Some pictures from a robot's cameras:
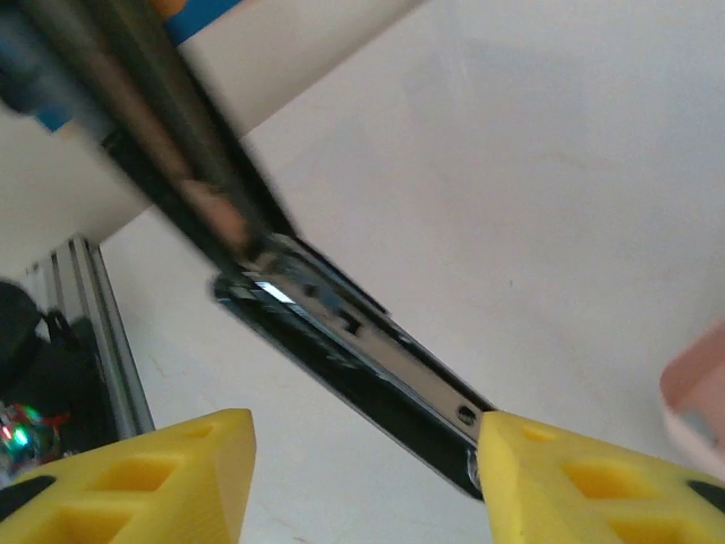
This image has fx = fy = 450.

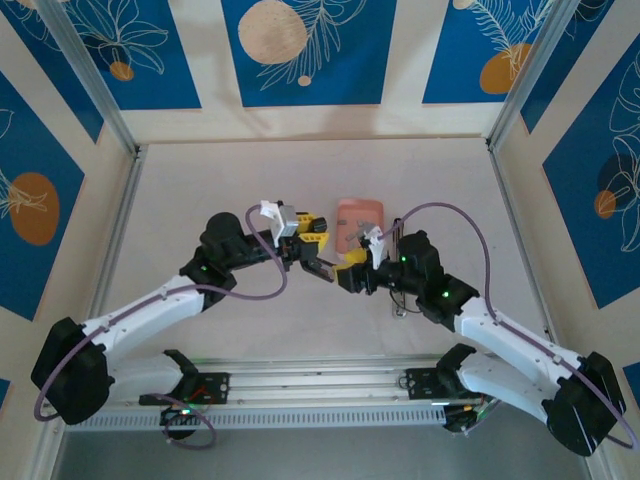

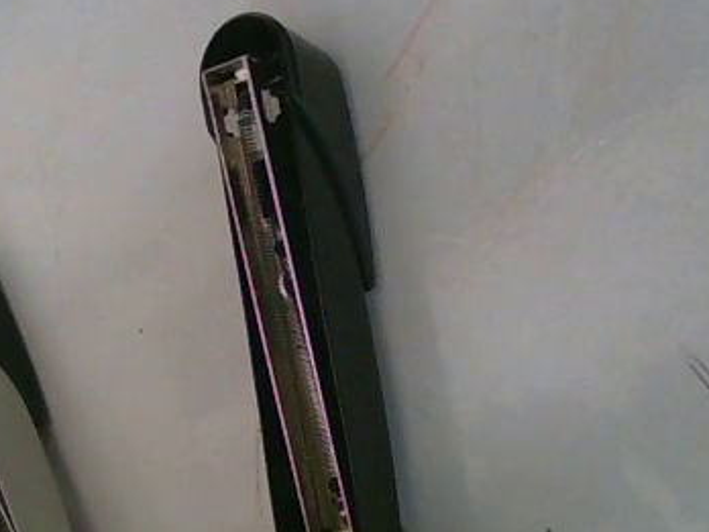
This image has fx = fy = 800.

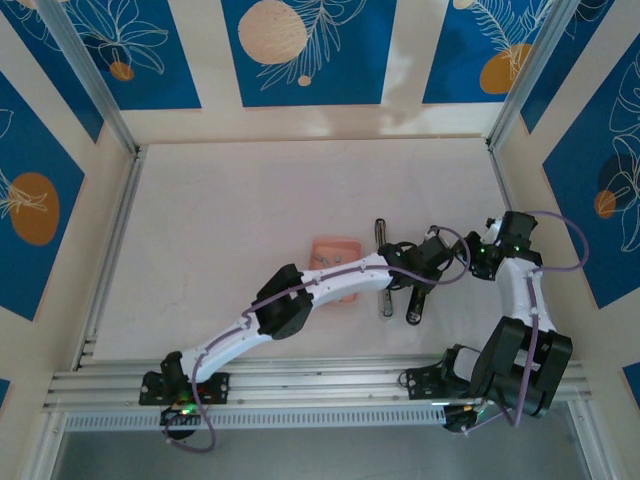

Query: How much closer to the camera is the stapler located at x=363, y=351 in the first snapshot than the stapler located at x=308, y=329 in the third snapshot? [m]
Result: 0.036 m
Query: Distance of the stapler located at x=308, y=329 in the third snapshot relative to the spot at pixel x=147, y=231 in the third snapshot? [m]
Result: Around 0.084 m
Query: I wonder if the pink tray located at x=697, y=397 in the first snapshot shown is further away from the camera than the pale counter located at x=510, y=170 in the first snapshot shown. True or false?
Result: False
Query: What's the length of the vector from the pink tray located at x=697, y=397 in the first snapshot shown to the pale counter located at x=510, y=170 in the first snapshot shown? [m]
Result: Around 0.232 m
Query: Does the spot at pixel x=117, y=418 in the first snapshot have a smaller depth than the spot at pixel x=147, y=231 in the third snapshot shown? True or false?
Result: False
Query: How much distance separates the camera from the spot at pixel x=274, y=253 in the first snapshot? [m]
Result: Around 0.127 m
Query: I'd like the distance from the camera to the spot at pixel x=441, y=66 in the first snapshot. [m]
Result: Around 0.565 m
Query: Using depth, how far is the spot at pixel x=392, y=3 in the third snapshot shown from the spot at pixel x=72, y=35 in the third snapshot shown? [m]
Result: Around 0.113 m
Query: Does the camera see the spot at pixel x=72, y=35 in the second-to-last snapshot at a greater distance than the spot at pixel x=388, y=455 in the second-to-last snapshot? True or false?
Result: True
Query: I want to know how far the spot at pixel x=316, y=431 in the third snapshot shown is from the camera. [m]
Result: Around 0.171 m
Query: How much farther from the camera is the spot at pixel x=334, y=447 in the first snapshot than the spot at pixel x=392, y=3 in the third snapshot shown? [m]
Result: 0.106 m
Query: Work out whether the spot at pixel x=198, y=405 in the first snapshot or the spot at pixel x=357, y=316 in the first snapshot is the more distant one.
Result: The spot at pixel x=198, y=405 in the first snapshot
